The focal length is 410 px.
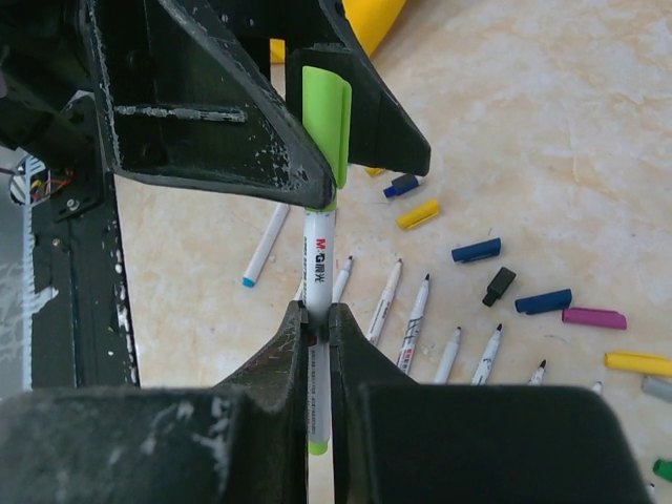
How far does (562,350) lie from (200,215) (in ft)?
1.231

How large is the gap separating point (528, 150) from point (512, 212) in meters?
0.067

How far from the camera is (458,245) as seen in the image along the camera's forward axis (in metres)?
0.368

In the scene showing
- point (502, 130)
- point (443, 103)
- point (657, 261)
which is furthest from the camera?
point (443, 103)

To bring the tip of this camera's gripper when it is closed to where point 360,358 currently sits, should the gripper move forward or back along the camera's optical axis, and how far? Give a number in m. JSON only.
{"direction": "back", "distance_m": 0.055}

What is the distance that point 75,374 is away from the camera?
1.361ft

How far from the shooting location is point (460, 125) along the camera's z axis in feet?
1.361

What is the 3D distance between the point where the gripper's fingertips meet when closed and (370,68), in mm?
99

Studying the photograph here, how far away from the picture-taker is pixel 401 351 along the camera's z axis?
13.35 inches

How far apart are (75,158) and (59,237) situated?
10.8 centimetres

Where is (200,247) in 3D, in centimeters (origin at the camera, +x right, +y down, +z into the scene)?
(-14.6, -0.9, 44.2)

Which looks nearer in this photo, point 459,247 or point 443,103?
point 459,247

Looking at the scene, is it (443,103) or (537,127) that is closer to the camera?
(537,127)

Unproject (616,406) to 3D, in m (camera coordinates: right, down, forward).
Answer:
(0.202, 0.109, 0.292)

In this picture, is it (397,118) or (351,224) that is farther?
(351,224)

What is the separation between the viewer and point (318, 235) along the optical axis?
5.12 inches

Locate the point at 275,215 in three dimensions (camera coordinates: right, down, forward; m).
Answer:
(-0.061, -0.040, 0.420)

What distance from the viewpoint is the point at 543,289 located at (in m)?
0.335

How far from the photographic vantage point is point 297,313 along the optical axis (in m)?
0.131

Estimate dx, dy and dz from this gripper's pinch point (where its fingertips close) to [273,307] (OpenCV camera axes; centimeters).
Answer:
(-5.6, 2.9, 24.3)

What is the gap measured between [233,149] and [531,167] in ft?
1.084

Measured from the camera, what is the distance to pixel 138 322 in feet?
1.398

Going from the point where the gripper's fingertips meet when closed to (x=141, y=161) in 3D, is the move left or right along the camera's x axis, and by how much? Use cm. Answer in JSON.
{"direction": "left", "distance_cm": 6.5}

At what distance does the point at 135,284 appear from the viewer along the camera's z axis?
0.446 m

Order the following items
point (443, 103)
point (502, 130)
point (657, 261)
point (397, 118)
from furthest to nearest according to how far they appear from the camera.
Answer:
point (443, 103), point (502, 130), point (657, 261), point (397, 118)

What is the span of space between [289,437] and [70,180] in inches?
23.31

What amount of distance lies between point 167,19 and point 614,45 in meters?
0.451
